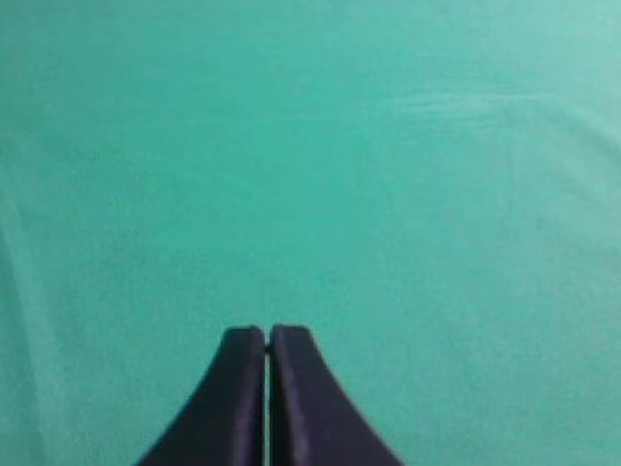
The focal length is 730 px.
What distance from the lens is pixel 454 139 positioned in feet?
1.23

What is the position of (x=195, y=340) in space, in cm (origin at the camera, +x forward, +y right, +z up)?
(28.6, -4.5, -4.2)

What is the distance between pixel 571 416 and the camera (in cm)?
27.0

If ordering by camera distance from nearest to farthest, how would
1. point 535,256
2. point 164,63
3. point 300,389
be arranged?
1. point 300,389
2. point 535,256
3. point 164,63

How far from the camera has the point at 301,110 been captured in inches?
15.20

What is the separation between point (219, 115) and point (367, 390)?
0.579ft

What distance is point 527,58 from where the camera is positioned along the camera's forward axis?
0.42 meters

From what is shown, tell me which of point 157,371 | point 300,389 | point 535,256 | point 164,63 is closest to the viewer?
point 300,389

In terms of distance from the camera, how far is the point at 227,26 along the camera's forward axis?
1.455ft

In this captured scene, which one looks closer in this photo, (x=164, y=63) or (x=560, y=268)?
(x=560, y=268)

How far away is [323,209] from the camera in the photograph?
337mm

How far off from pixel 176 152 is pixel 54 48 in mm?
126

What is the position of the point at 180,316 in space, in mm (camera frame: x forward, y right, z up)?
(294, -52, -34)

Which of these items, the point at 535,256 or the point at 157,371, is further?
the point at 535,256

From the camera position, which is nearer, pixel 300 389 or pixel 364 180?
pixel 300 389

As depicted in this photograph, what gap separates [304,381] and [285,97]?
12.23 inches

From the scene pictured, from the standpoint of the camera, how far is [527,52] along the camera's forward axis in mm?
428

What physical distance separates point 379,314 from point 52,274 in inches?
5.43

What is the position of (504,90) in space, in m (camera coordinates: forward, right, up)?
(0.403, 0.104, 0.078)

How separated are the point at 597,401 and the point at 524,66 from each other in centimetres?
21.2

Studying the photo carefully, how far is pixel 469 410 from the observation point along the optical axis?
0.27m

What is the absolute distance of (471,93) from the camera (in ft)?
1.32

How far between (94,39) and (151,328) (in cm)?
22.0
